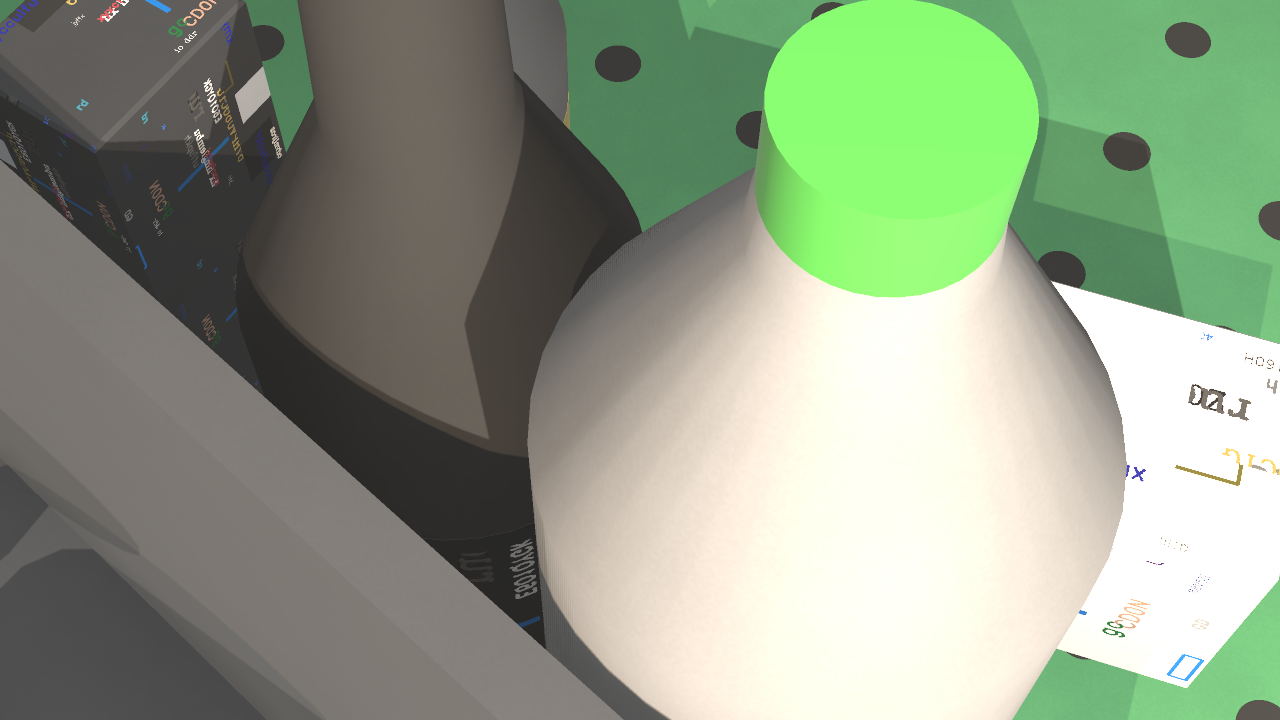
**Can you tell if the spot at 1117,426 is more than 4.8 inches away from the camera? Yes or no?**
yes

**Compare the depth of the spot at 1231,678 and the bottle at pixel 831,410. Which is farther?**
the spot at 1231,678

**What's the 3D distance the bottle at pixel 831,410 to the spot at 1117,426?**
2.6 inches

